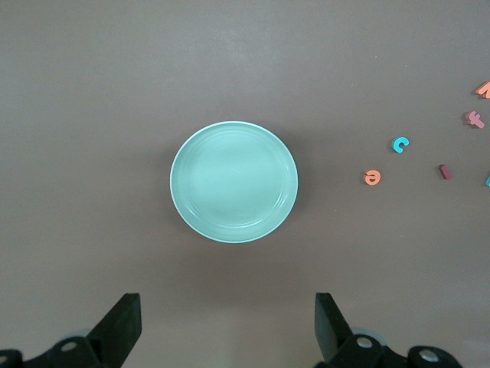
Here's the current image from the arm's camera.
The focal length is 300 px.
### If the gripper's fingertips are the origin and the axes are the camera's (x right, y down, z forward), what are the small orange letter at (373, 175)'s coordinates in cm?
(21.6, -8.1, 31.9)

